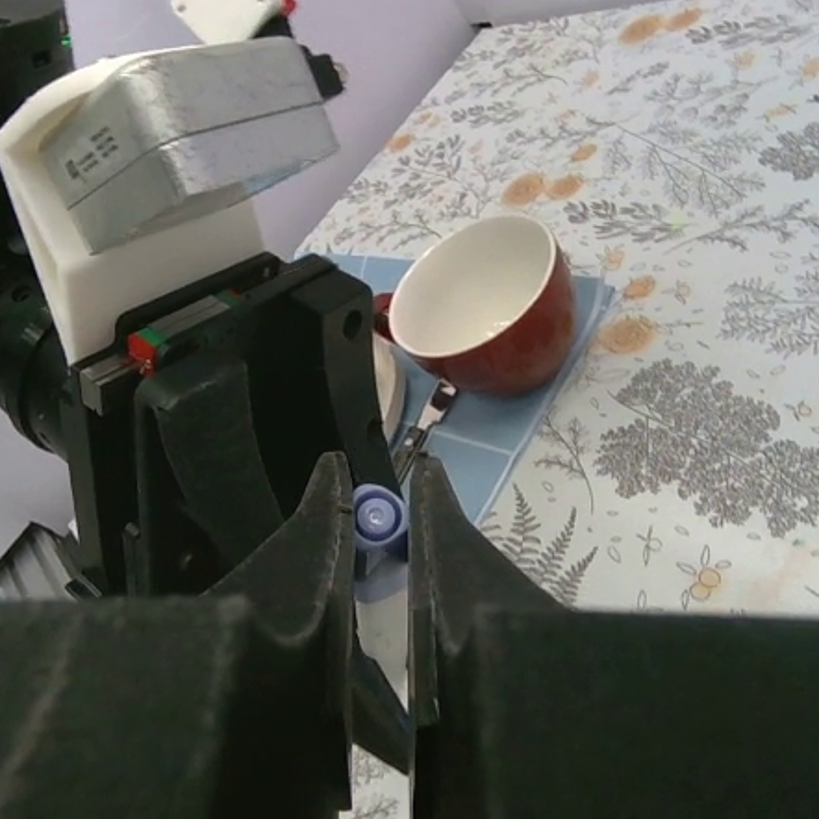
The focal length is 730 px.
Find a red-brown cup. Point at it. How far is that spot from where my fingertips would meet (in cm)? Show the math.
Where the fingertips would meet: at (386, 476), depth ≈ 14.9 cm
Red-brown cup: at (480, 310), depth ≈ 48.1 cm
Forward = object depth − fingertip depth = 48.1 − 14.9 = 33.2 cm
Right of the fingertips ≈ 5.9 cm
Down from the fingertips ≈ -6.7 cm
Distance = √(forward² + right² + down²) = √(33.2² + 5.9² + (-6.7)²) = 34.4 cm
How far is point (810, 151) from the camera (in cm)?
45.9
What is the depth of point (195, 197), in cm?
12.2
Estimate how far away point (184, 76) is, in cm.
11.8
